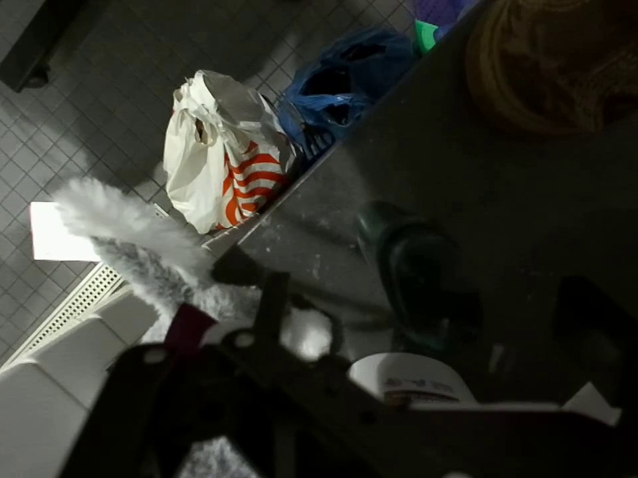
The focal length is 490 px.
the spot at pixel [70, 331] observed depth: 0.296 metres
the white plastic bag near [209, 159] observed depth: 1.025 metres
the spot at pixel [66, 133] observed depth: 1.139 metres
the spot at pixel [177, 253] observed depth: 0.232 metres
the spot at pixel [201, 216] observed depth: 1.120 metres
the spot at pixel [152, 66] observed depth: 1.127 metres
